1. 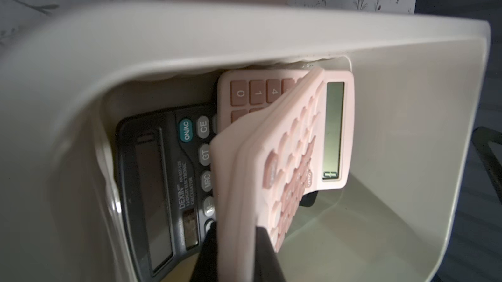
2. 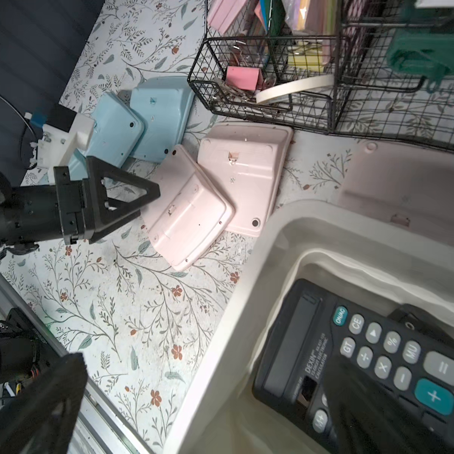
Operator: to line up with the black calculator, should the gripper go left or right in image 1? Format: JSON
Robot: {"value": "left"}
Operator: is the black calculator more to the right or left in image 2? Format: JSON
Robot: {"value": "right"}
